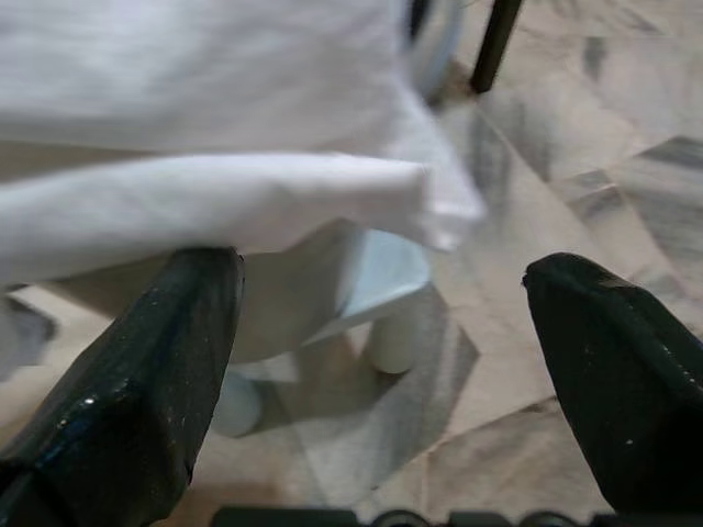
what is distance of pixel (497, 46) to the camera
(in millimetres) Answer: about 863 millimetres
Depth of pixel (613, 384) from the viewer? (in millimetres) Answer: about 71 millimetres
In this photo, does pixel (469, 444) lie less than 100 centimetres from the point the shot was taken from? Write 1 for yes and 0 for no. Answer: 1
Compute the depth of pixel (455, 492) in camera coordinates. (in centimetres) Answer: about 62.6 centimetres
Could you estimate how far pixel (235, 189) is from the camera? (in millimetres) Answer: about 84 millimetres
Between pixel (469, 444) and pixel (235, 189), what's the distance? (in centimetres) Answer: about 66.7 centimetres
